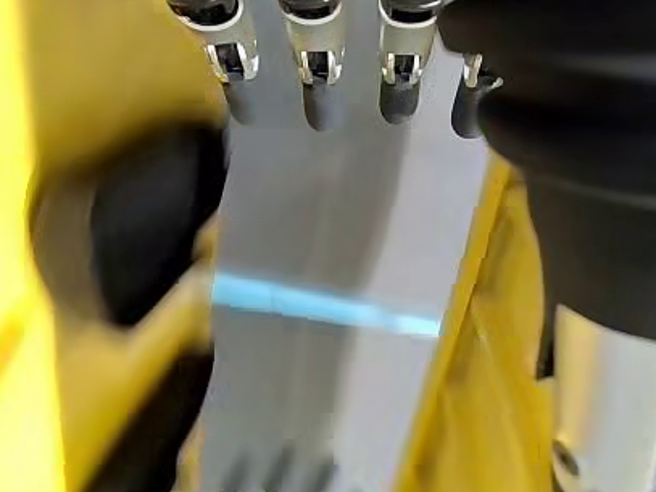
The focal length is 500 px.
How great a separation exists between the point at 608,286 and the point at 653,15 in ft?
0.10

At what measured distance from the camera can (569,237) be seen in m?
0.06

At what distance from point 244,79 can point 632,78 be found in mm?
126

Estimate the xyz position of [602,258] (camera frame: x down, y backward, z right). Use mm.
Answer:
(2, -58, 32)

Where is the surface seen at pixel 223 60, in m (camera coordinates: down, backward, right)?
(-0.053, -0.147, -0.030)

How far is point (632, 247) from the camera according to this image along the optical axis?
56mm

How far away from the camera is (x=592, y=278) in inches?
2.36

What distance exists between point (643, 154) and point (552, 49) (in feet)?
0.05

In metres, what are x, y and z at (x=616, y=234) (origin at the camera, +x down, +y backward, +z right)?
(-0.001, -0.056, 0.033)

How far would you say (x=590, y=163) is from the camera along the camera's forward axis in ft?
0.18

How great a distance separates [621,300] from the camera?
58 millimetres

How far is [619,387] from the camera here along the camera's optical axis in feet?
0.20

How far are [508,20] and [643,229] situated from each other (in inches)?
1.06

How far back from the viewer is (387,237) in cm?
93.1

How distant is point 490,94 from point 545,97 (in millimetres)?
10

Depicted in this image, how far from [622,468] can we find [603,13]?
0.180ft

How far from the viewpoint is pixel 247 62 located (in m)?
0.15

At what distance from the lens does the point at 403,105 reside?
0.19 meters
